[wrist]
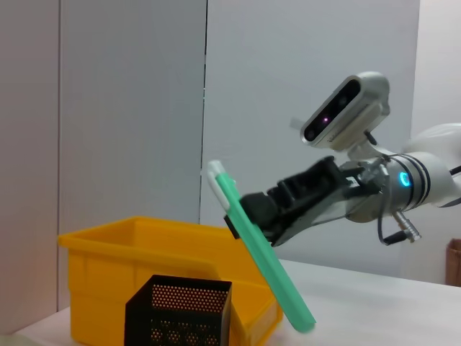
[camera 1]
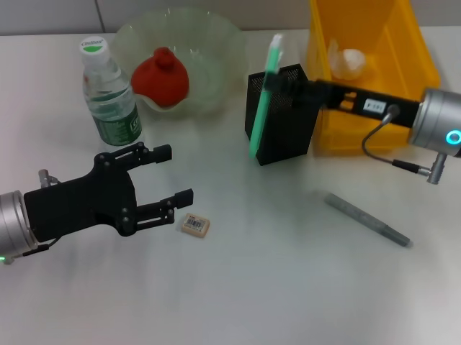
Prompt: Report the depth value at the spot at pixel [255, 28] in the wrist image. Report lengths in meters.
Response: 0.882 meters or so.

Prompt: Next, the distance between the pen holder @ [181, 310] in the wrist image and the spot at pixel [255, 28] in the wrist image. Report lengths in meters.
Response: It comes to 0.695 meters.

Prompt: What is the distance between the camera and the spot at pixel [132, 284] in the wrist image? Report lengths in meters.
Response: I'd estimate 0.440 meters.

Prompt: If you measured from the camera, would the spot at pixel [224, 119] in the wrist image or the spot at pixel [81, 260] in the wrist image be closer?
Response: Pretty sure it's the spot at pixel [81, 260] in the wrist image.

